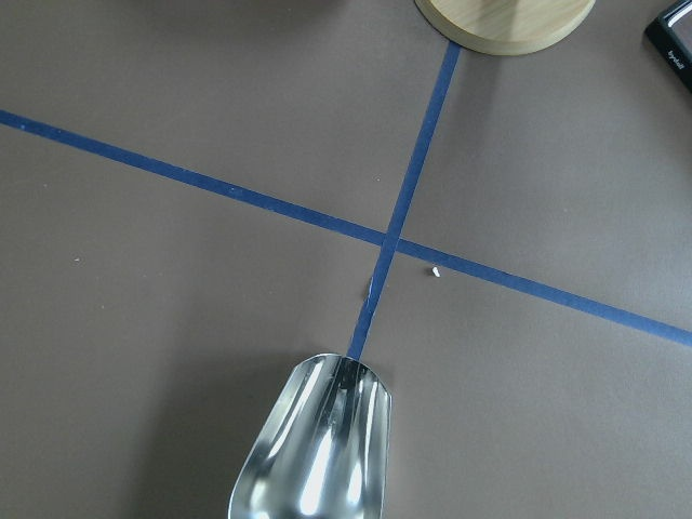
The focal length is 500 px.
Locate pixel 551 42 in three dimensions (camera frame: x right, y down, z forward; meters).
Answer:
(0.152, -0.160, 0.371)

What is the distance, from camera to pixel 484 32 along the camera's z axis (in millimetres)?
365

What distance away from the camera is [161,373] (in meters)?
0.358

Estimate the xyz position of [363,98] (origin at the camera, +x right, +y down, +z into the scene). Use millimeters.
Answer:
(12, -118, 372)

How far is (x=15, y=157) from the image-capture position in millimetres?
368

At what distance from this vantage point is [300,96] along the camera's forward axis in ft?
1.220

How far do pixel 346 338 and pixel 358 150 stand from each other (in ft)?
0.453

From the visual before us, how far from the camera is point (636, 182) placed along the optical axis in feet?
1.210

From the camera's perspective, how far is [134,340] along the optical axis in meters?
0.359

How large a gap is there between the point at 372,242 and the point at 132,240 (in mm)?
175

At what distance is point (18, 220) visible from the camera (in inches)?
14.36

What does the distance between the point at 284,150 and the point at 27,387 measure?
251 mm

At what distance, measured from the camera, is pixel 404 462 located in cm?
35.7

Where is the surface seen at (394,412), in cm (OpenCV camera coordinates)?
(3.4, 11.1, 35.8)

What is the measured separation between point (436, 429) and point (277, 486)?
116 mm

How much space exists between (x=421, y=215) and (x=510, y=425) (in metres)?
0.163

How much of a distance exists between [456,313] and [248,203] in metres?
0.172

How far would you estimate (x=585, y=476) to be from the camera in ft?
1.164
